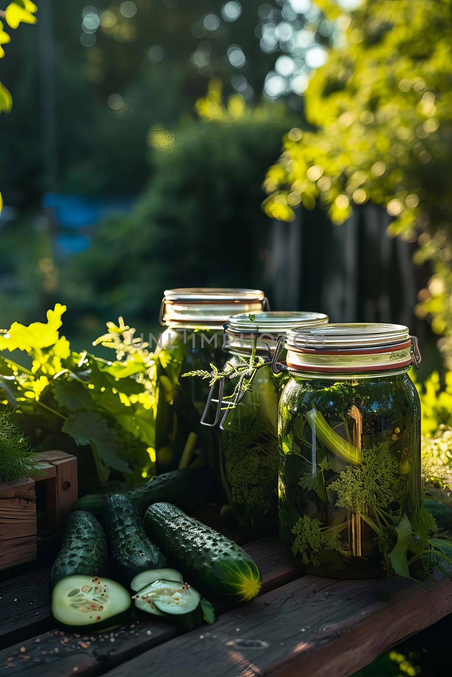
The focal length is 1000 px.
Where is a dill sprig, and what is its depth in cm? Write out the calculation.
Location: (370, 487)
Edge pixels: (364, 521), (379, 442)
Size in pixels = √((379 − 364)² + (521 − 442)²) = 80 px
Actual size ≈ 5.9 cm
Depth = focal length × actual size / size in pixels = 1000 × 5.9 / 80 = 73.8 cm
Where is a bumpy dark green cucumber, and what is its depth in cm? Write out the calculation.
Location: (162, 489)
Edge pixels: (74, 506), (214, 482)
Size in pixels = √((214 − 74)² + (506 − 482)²) = 142 px
Actual size ≈ 12.6 cm
Depth = focal length × actual size / size in pixels = 1000 × 12.6 / 142 = 88.7 cm
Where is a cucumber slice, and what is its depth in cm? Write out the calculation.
Location: (87, 601)
Edge pixels: (51, 602), (129, 598)
Size in pixels = √((129 − 51)² + (602 − 598)²) = 78 px
Actual size ≈ 5.5 cm
Depth = focal length × actual size / size in pixels = 1000 × 5.5 / 78 = 70.5 cm
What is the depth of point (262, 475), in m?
0.84
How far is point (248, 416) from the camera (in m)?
0.84
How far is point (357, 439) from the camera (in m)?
0.74
